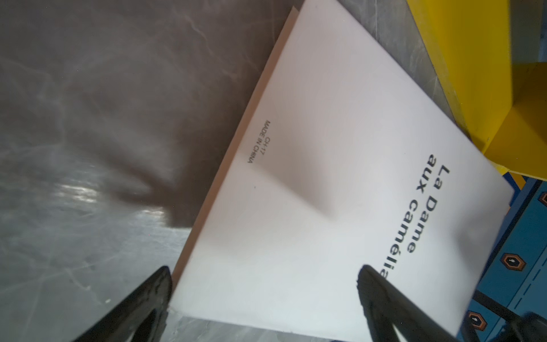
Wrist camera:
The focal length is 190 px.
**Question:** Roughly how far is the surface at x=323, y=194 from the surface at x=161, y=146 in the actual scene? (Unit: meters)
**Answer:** The straight-line distance between the surface at x=323, y=194 and the surface at x=161, y=146 is 0.099 m.

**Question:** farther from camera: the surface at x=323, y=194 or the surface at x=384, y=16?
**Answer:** Of the surface at x=323, y=194 and the surface at x=384, y=16, the one sitting further away is the surface at x=384, y=16.

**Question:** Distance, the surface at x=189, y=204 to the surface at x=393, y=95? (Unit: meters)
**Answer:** The segment joining the surface at x=189, y=204 and the surface at x=393, y=95 has a length of 0.154 m.

